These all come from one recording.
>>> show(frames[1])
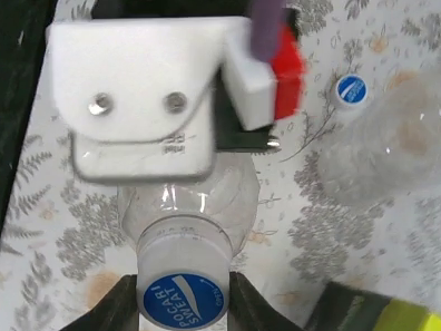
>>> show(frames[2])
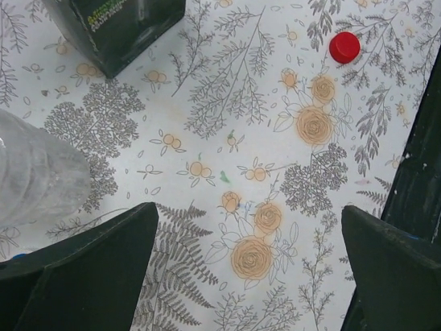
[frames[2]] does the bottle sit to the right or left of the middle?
Left.
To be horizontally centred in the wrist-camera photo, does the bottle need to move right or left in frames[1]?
Left.
